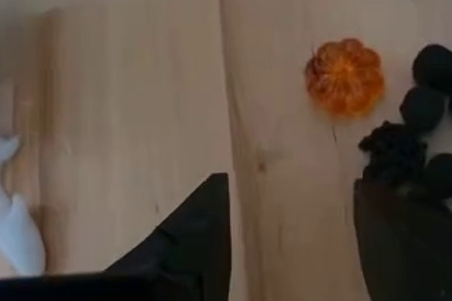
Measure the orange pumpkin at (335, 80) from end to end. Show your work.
True span ~ 2.2 cm
Endpoints: (308, 86), (381, 71)
Apparent span = sqrt((381 - 308)**2 + (86 - 71)**2) = 75 px
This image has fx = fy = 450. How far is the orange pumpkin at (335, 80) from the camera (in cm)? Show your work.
Distance from the camera = focal length * true span / apparent span = 450 * 2.2 / 75 = 13.2 cm
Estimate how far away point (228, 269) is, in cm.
8.9
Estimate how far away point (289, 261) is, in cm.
13.5
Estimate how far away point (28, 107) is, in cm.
17.6
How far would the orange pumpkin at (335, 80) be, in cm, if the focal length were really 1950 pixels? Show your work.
Distance from the camera = focal length * true span / apparent span = 1950 * 2.2 / 75 = 57.2 cm
